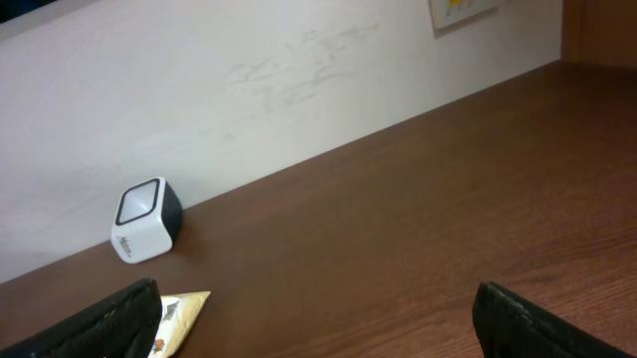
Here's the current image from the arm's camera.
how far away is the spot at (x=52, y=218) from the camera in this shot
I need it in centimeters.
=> The camera is 61.5cm from the spot at (x=52, y=218).
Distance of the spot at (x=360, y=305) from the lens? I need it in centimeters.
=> It's about 30.3cm away.
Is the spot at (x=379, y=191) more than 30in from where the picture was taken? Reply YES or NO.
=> NO
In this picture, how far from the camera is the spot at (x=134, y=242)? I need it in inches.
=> It's about 19.9in away.
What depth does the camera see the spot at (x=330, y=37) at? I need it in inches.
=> Estimated at 22.0in.
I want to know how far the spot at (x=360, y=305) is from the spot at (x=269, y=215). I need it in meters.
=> That's roughly 0.245m.
